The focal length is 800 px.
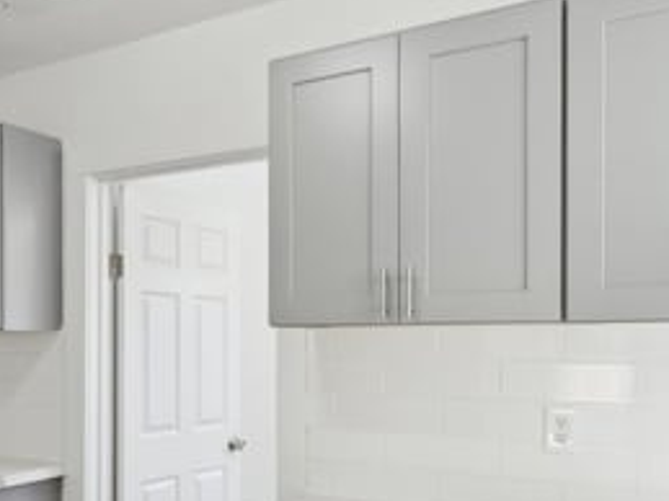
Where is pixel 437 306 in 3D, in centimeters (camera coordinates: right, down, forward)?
(24, 14, 199)

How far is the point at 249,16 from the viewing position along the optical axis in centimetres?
277

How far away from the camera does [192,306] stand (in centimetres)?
349

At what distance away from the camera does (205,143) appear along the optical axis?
280 centimetres

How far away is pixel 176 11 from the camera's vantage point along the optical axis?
276 centimetres

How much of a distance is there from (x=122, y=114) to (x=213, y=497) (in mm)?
1753

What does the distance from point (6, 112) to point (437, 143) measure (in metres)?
2.09

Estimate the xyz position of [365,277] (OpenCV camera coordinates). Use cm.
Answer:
(7, 7, 207)

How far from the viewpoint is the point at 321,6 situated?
265 centimetres

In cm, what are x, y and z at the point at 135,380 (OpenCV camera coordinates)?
(-81, 53, 311)

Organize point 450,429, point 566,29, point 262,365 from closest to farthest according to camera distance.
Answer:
point 566,29
point 450,429
point 262,365

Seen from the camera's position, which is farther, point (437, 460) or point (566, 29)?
point (437, 460)

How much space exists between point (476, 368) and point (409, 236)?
0.51 meters

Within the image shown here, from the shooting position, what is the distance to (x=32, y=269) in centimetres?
291

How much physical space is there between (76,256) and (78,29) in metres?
0.85

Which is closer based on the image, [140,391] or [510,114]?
[510,114]

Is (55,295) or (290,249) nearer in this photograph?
(290,249)

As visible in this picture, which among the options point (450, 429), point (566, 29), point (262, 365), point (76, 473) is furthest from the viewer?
point (262, 365)

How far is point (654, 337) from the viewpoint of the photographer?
2153 millimetres

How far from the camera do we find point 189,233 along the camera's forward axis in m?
3.51

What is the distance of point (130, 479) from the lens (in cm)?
305

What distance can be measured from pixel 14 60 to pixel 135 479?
1760 millimetres

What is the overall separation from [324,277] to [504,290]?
45 cm
